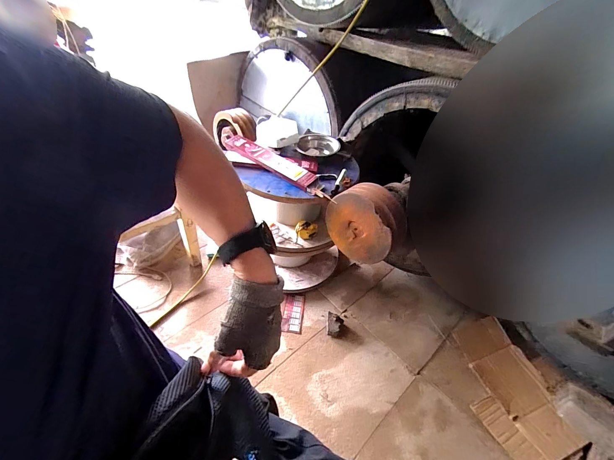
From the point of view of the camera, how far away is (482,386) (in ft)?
2.766

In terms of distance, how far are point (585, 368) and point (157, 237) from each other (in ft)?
4.708

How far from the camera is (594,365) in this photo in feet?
2.538

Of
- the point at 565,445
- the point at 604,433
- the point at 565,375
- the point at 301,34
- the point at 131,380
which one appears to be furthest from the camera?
the point at 301,34

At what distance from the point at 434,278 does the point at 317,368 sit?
23.44 inches

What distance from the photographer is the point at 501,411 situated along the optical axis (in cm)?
79.4

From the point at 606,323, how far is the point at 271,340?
0.863m

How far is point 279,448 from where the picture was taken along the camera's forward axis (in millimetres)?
358

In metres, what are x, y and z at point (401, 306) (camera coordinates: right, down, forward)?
(0.355, 0.286, 1.058)

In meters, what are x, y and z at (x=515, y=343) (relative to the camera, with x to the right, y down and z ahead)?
(0.689, 0.376, 0.934)

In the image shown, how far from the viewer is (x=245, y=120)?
109.8 centimetres

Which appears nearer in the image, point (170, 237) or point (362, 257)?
point (362, 257)

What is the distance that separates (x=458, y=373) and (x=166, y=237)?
1.126m

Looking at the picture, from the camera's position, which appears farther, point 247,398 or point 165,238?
point 165,238

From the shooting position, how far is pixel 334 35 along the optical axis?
1041 millimetres

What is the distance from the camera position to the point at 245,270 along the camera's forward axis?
33.8cm

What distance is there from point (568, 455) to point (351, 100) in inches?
52.51

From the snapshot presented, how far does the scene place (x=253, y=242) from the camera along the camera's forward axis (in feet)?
1.136

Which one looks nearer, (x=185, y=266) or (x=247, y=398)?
(x=247, y=398)

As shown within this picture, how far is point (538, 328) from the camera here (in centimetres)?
85.3

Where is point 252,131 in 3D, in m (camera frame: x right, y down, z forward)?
(-0.210, -0.381, 1.097)

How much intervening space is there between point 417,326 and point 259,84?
1.222 m

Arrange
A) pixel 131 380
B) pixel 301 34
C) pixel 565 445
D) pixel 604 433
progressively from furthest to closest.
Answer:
pixel 301 34 → pixel 565 445 → pixel 604 433 → pixel 131 380
